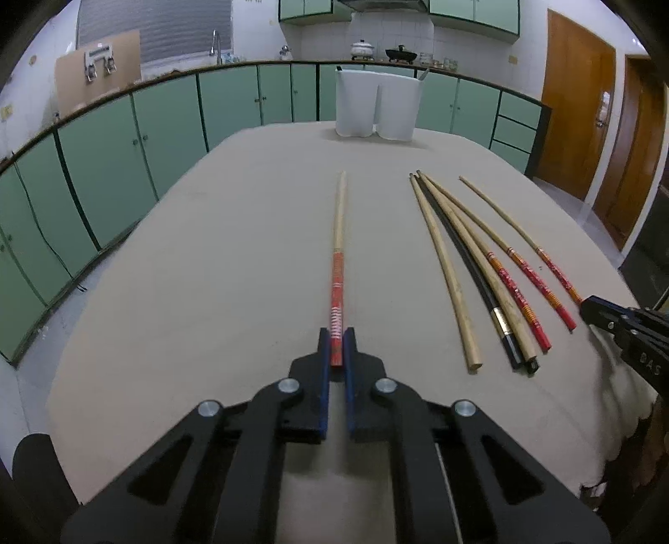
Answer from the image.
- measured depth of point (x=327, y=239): 19 cm
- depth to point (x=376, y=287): 16 cm
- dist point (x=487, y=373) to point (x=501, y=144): 233 cm
